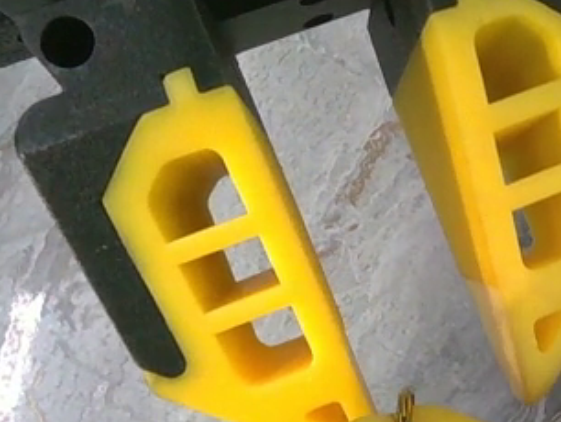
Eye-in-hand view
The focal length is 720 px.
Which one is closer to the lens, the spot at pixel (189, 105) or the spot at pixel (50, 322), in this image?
The spot at pixel (189, 105).

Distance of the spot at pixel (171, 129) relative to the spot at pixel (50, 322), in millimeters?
228 millimeters.

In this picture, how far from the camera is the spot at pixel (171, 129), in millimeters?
91 millimeters.

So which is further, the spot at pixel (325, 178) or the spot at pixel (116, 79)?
The spot at pixel (325, 178).

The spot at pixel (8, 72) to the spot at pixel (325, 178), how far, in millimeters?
158 millimeters.

